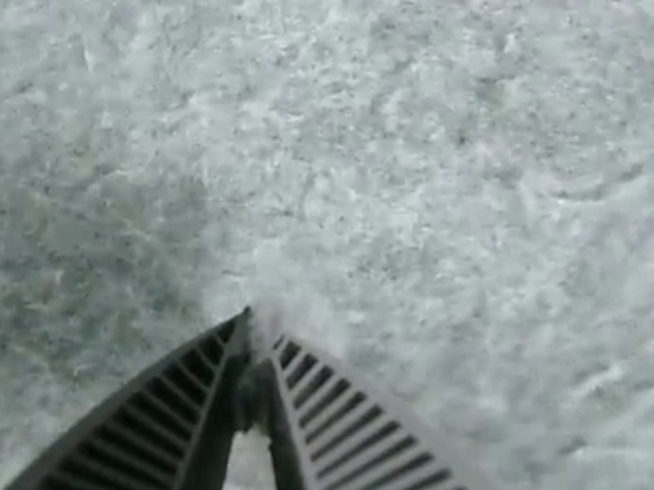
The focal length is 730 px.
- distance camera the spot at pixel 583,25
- 0.184 m
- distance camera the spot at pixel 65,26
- 0.170 m
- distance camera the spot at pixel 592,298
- 0.171 m
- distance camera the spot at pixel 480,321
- 0.168 m
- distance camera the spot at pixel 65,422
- 0.154 m
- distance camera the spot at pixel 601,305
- 0.171 m
